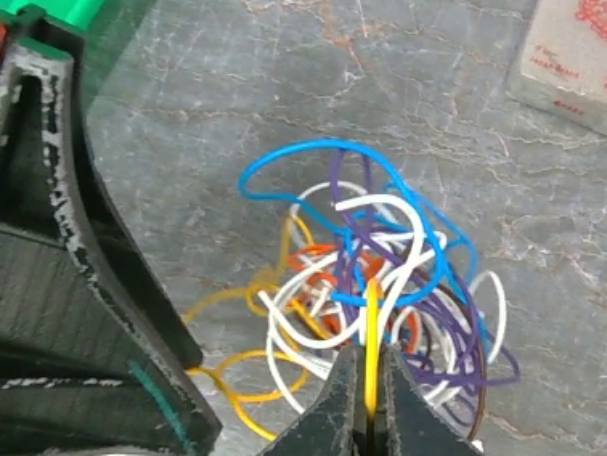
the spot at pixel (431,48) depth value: 33 cm.
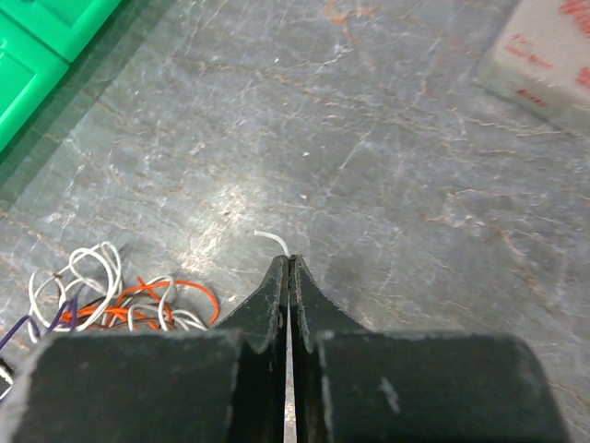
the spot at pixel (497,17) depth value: 21 cm.
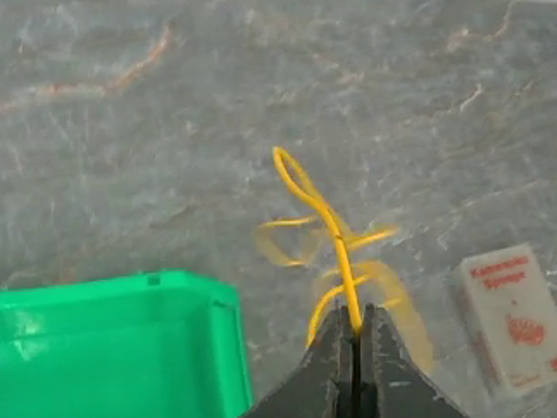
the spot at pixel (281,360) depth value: 49 cm.
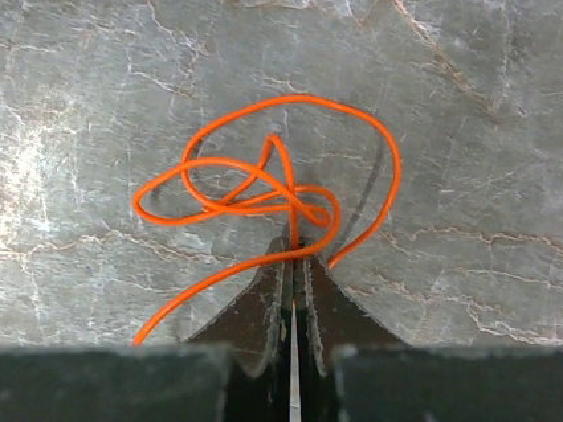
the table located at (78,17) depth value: 14 cm.
